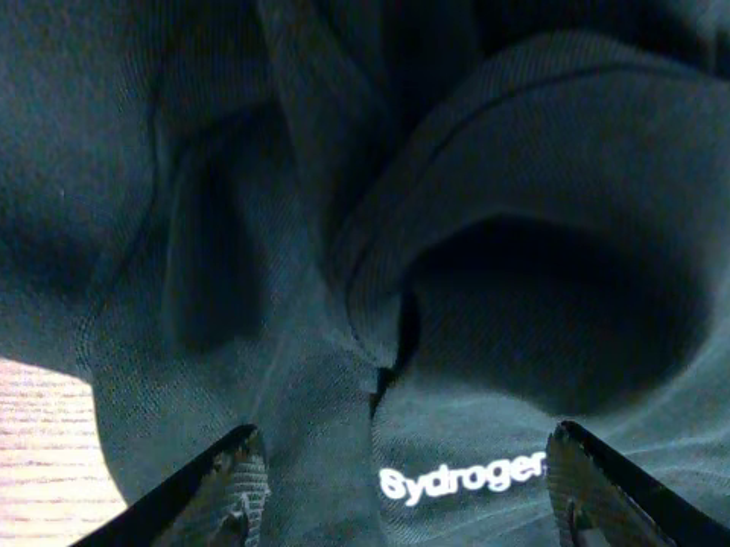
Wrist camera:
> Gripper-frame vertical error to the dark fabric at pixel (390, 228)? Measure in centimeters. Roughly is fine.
Up 4 cm
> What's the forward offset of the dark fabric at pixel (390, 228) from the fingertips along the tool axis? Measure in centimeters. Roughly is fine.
2 cm
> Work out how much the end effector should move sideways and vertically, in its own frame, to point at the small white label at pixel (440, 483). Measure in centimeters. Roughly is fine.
Right 1 cm; down 4 cm
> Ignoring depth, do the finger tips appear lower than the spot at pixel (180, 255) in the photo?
Yes
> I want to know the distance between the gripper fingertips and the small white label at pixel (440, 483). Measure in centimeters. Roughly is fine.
5 cm
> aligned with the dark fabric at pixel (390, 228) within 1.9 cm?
No
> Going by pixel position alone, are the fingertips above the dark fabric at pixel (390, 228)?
No
